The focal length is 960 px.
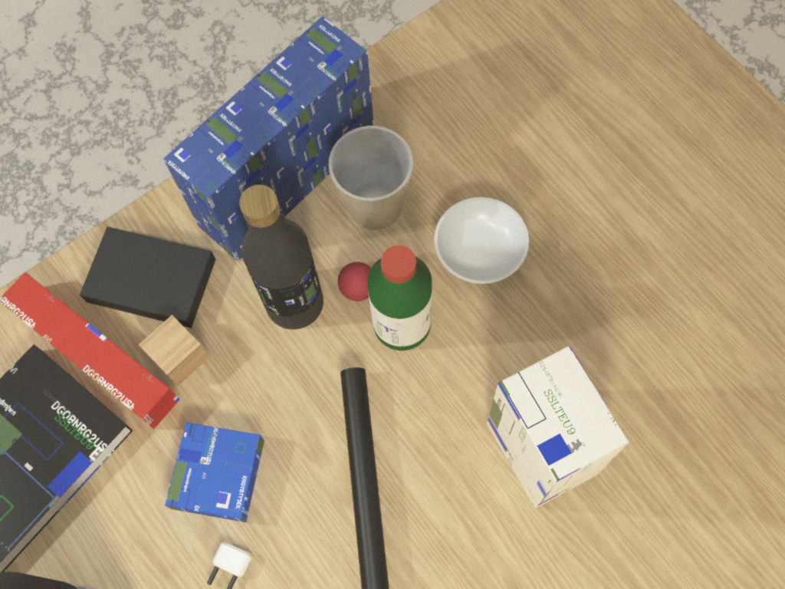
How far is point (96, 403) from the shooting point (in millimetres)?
923

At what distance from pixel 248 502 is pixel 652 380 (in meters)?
0.408

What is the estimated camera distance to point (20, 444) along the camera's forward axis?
2.989 ft

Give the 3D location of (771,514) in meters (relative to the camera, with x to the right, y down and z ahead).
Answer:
(0.352, 0.205, 0.891)

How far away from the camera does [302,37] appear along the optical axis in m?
0.913

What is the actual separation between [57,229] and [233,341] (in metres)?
0.859

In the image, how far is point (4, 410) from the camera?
923 mm

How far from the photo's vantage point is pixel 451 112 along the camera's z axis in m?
1.052

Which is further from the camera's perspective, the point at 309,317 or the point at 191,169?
the point at 309,317

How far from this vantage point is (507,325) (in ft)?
3.160

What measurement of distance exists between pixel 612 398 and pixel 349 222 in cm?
32.2

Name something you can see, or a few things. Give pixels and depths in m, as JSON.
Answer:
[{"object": "bottle", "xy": [400, 298], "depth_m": 0.840}]

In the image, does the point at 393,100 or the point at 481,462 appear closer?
the point at 481,462

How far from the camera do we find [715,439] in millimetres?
917

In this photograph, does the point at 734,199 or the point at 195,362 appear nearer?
the point at 195,362

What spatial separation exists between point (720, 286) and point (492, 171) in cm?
26.3

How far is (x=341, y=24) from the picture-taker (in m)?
1.827

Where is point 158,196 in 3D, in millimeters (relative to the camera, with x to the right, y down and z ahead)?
(-251, -105, 1026)
